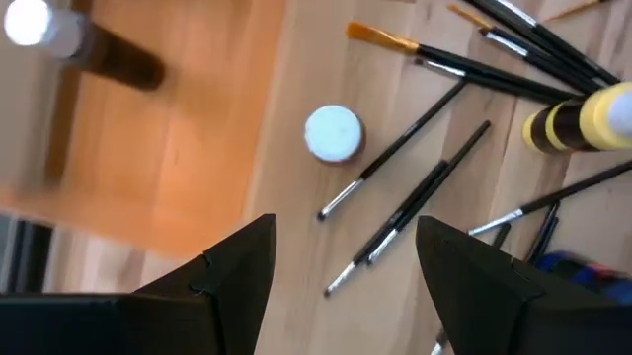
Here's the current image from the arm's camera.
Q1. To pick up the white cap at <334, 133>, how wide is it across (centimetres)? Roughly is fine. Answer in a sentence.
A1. The estimated width of the white cap at <334, 133> is 3 centimetres.

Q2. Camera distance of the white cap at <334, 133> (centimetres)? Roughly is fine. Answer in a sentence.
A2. The white cap at <334, 133> sits 15 centimetres from the camera.

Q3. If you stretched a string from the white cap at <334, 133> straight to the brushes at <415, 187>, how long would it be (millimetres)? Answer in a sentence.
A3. distance from the white cap at <334, 133> to the brushes at <415, 187> is roughly 117 millimetres

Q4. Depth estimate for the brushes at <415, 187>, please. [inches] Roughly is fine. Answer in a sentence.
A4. The brushes at <415, 187> has a depth from the camera of 10 inches.

